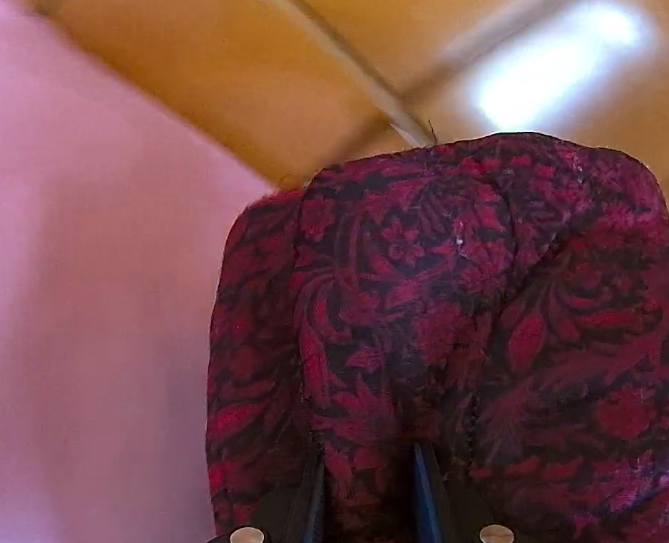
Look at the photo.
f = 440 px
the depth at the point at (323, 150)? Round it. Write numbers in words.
fifty-one centimetres
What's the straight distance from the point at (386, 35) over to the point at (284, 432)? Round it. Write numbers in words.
forty-four centimetres
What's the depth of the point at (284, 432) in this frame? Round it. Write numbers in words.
eleven centimetres
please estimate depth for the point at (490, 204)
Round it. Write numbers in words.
fourteen centimetres
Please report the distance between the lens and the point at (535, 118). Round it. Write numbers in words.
fifty centimetres
